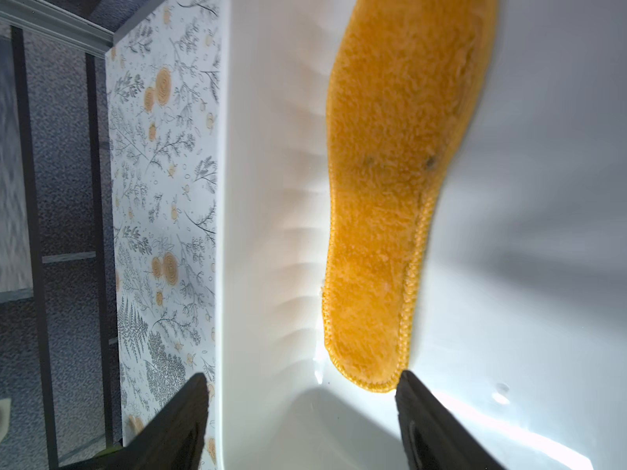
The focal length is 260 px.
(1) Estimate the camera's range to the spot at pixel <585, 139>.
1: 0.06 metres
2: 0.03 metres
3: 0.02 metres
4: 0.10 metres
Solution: 4
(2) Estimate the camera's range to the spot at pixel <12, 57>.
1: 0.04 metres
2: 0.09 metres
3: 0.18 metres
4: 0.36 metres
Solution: 4
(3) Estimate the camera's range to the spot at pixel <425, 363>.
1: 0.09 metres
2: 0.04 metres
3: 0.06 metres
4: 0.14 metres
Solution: 4
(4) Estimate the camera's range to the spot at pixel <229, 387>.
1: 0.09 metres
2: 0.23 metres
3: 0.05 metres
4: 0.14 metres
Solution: 4
